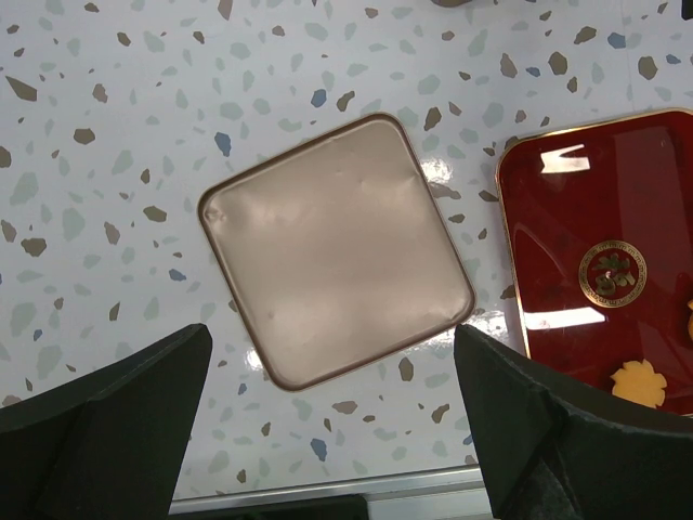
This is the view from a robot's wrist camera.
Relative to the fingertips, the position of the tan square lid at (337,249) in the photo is higher.
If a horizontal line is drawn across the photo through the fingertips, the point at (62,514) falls below it.
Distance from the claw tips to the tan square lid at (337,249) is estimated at 207 mm.
